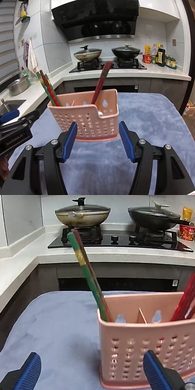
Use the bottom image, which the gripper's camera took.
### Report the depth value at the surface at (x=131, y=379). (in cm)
24.4 cm, roughly.

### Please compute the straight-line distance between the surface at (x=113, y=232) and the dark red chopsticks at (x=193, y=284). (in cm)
Best guess: 98.4 cm.

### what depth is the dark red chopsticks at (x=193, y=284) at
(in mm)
That's 225 mm.

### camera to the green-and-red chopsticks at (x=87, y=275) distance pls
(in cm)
19.7 cm or so.

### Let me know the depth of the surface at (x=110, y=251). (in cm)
I'd estimate 75.3 cm.

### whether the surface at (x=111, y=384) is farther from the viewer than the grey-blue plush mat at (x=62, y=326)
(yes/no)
No

